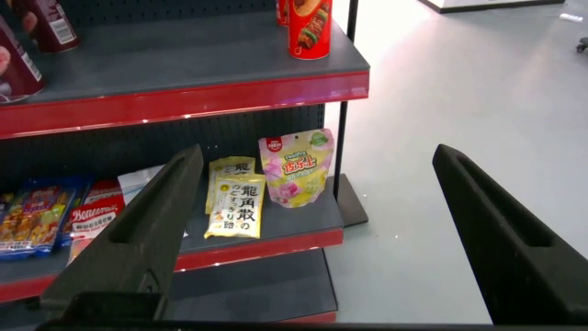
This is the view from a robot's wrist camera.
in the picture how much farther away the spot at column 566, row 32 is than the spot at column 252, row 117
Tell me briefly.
My estimate is 2.01m.

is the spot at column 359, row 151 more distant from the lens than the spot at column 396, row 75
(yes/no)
no

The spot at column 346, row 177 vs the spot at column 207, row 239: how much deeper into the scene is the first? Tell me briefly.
By about 0.84m.

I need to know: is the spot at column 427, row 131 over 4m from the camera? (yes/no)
no

